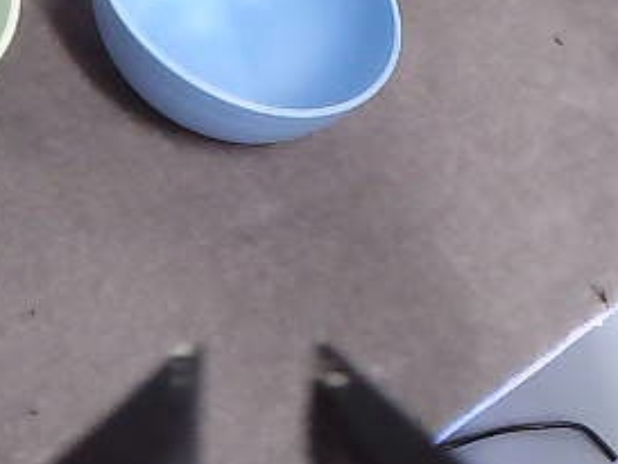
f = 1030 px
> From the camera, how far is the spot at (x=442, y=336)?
Approximately 44.4 centimeters.
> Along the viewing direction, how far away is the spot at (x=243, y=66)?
Approximately 47.0 centimeters.
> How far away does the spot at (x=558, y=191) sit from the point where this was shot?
Approximately 52.3 centimeters.
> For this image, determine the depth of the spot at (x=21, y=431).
Approximately 34.4 centimeters.
